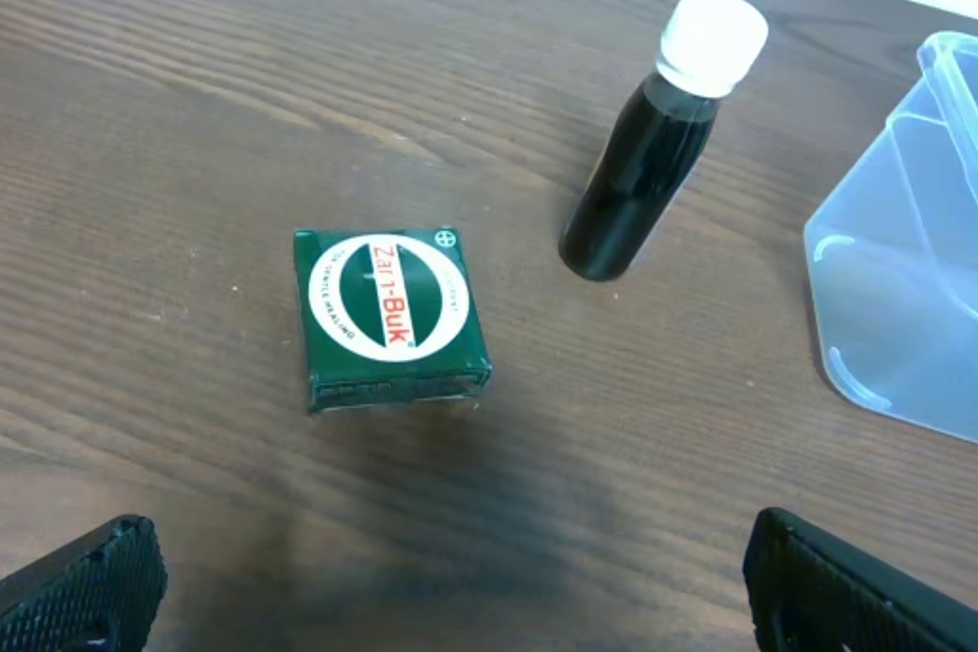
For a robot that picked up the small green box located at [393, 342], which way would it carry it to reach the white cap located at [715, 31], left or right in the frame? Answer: right
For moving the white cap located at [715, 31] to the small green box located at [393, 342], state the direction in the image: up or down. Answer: down
